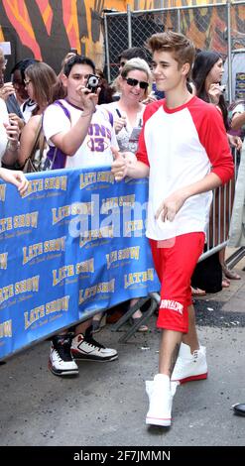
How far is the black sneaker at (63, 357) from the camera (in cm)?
455.9
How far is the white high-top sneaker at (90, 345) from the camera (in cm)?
477.3
